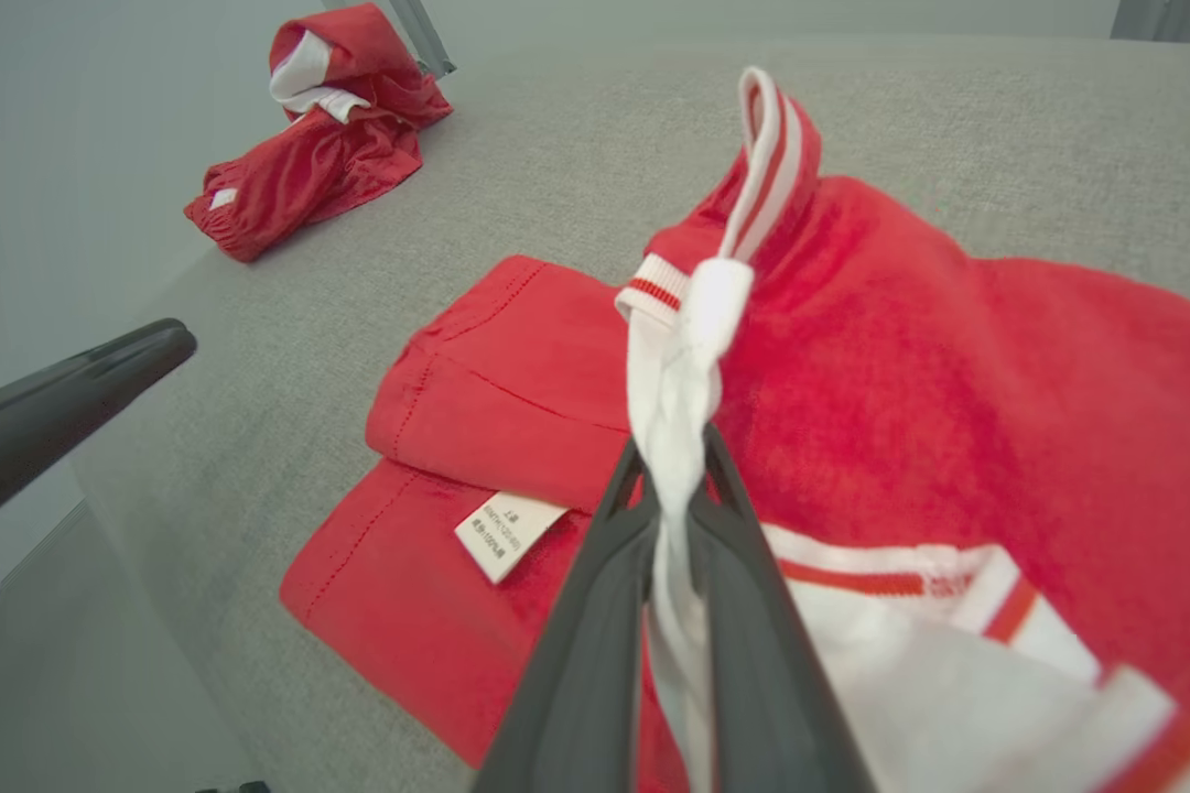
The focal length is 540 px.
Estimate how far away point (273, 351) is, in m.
0.285
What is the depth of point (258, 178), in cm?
31.6
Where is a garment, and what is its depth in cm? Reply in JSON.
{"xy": [352, 89], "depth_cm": 32.8}
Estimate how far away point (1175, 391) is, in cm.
13.4
